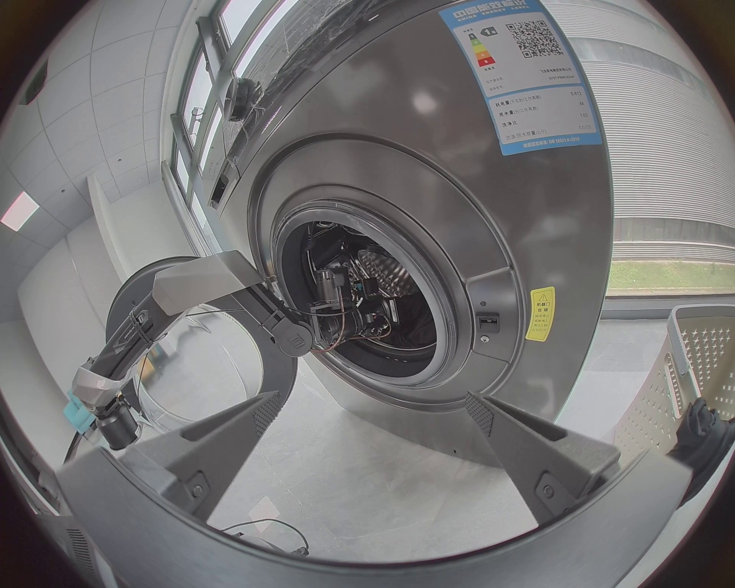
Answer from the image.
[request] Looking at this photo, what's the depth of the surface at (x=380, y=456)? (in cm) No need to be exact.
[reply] 47cm from the camera.
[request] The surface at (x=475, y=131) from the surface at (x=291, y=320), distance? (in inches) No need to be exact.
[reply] Just about 12in.
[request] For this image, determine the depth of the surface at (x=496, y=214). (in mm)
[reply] Roughly 116mm from the viewpoint.
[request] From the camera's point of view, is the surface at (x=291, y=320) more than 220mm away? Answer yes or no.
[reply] yes
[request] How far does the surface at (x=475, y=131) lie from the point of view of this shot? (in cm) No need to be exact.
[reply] Approximately 9cm.
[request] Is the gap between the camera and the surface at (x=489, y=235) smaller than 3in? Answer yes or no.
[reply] no
